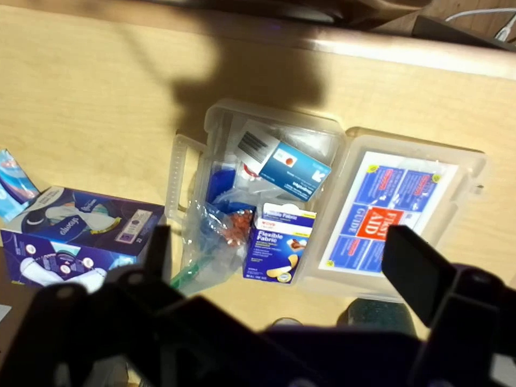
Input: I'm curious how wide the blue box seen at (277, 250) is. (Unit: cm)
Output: roughly 8.1 centimetres
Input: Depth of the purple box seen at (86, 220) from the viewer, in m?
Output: roughly 0.573 metres
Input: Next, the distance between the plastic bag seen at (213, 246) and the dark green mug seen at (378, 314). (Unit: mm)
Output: roughly 288 millimetres
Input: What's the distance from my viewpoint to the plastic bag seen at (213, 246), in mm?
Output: roughly 553 millimetres
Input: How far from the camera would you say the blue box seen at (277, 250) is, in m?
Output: roughly 0.548 metres
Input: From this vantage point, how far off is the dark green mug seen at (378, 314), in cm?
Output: roughly 61.2 centimetres
